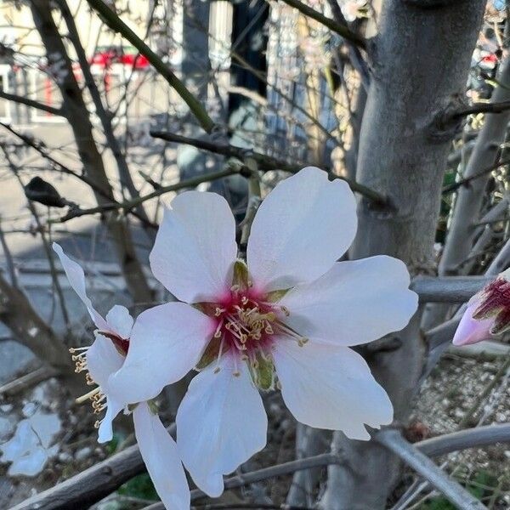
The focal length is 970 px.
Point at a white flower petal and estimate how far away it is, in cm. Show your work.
Position in the image: (220, 425)
Edge pixels: (206, 493), (230, 359)
Size in pixels = sqrt((230 - 206)^2 + (493 - 359)^2) = 136 px
True size ≈ 2.0 cm
Depth = focal length * true size / size in pixels = 970 * 2.0 / 136 = 14.3 cm
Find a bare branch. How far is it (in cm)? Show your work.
Position in the image: (264, 161)
Edge pixels: (150, 131), (387, 199)
Size in pixels = sqrt((387 - 150)^2 + (199 - 131)^2) = 247 px
True size ≈ 4.4 cm
Depth = focal length * true size / size in pixels = 970 * 4.4 / 247 = 17.3 cm
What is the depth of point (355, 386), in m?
0.141
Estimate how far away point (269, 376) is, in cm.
15.2
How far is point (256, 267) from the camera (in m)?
0.146
